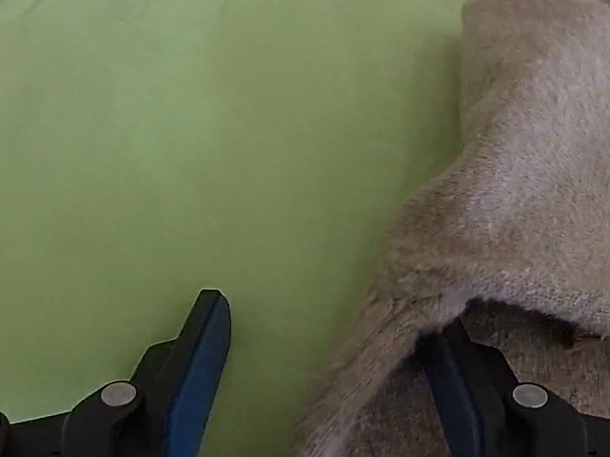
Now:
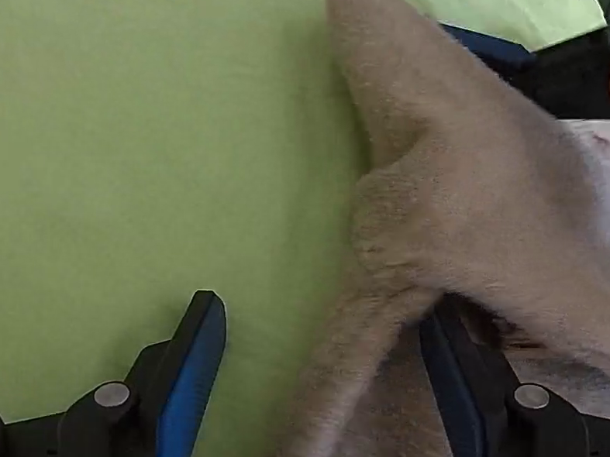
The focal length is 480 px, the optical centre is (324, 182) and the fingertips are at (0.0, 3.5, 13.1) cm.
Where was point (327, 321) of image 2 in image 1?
[351, 321]
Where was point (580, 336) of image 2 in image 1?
out of view
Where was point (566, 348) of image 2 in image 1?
out of view
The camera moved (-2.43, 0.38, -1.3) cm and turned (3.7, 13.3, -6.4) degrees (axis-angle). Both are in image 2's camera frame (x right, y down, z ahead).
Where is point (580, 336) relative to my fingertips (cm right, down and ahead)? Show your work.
In image 1: out of view, so can't triangulate
Depth ≈ 11.9 cm
Right of the camera ≈ 7.4 cm
Down from the camera ≈ 4.4 cm
Offset = (right, down, depth) − fingertips = (7.4, 4.4, 11.9) − (0.0, 3.5, 13.1) = (7.4, 0.9, -1.2) cm
Between the fingers? no
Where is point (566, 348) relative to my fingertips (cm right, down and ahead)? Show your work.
In image 1: out of view, so can't triangulate
Depth ≈ 12.0 cm
Right of the camera ≈ 7.0 cm
Down from the camera ≈ 4.8 cm
Offset = (right, down, depth) − fingertips = (7.0, 4.8, 12.0) − (0.0, 3.5, 13.1) = (7.0, 1.3, -1.1) cm
Between the fingers? no
